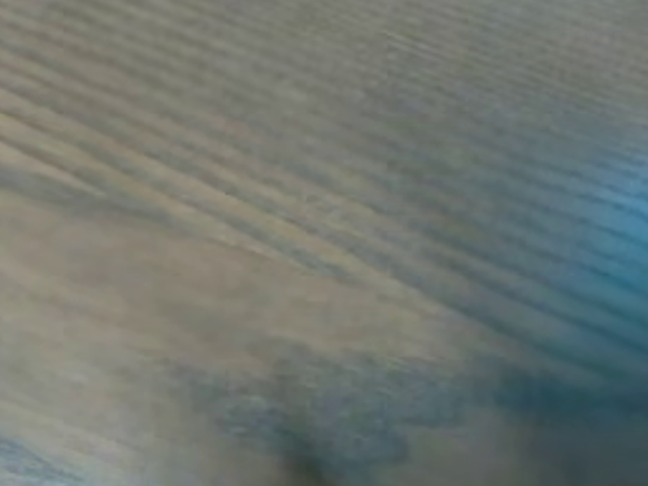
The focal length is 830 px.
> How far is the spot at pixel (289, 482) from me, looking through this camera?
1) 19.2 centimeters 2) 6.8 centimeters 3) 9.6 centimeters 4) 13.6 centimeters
1) 19.2 centimeters
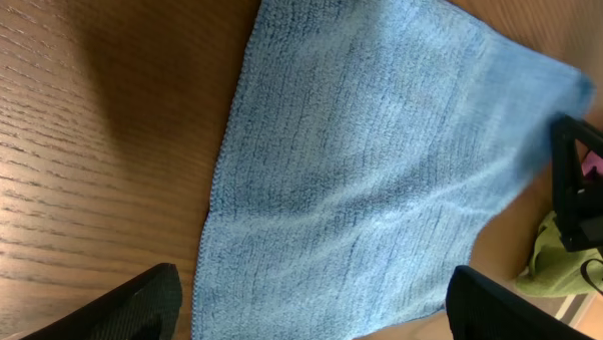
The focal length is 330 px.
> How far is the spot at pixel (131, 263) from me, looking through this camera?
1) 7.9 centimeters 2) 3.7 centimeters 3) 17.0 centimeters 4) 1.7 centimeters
3) 17.0 centimeters
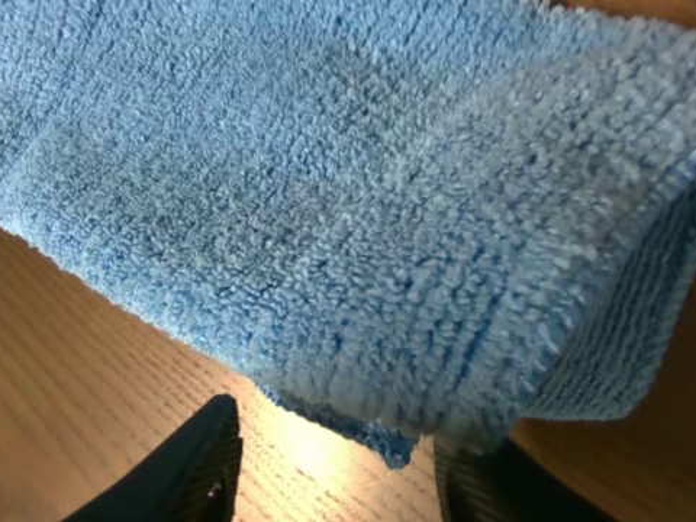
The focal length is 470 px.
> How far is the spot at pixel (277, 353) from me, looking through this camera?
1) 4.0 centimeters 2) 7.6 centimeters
2) 7.6 centimeters
